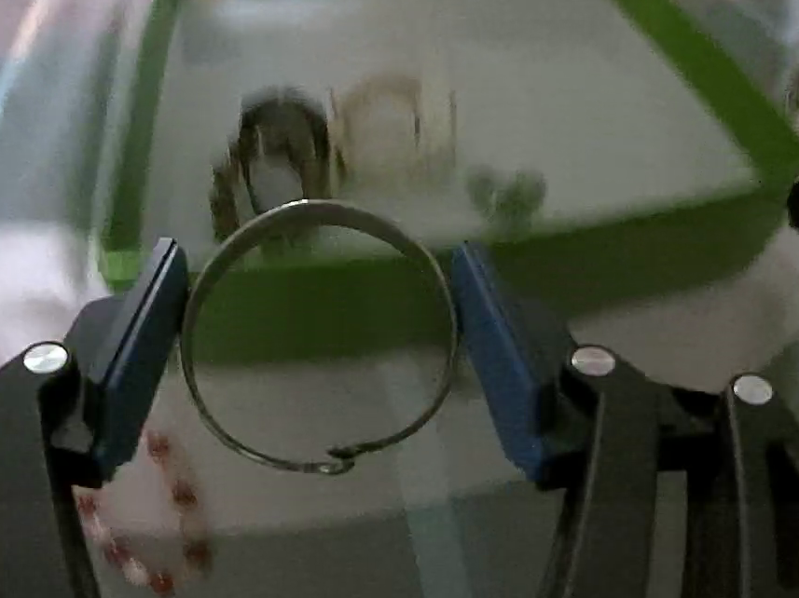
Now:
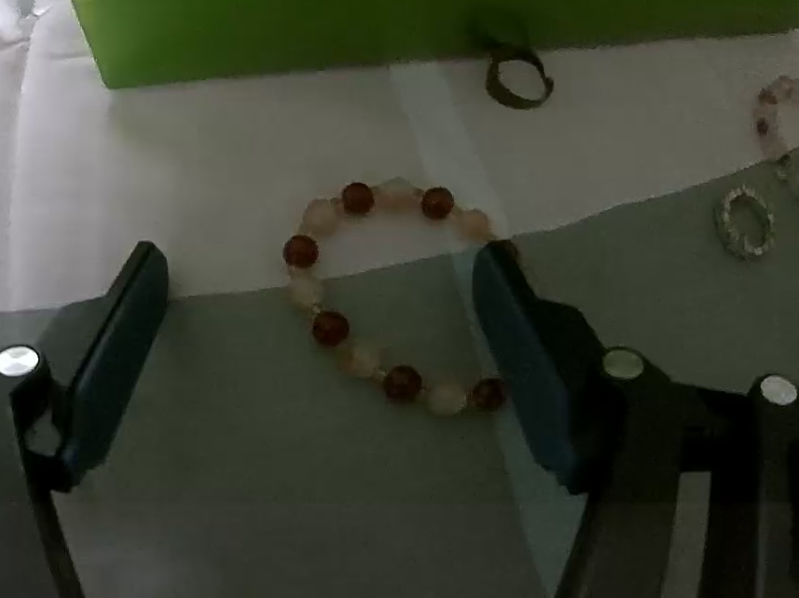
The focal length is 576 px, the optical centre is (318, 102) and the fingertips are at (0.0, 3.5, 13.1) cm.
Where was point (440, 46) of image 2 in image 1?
[414, 331]
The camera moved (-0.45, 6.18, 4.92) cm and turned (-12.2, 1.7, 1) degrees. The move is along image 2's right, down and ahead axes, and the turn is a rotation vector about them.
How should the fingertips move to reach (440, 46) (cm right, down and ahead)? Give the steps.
Same point in image 1: (414, 331)
Lens distortion: too large to triangulate
Depth by eye ~ 16.3 cm
Right of the camera = (x - centre x) * depth / focal length = (440 - 318) * 16.3 / 576 = 3.5 cm
Down from the camera = (y - centre y) * depth / focal length = (46 - 102) * 16.3 / 576 = -1.6 cm
Offset = (right, down, depth) - fingertips = (3.5, -1.6, 16.3) - (0.0, 3.5, 13.1) = (3.5, -5.1, 3.2) cm
Between the fingers? no
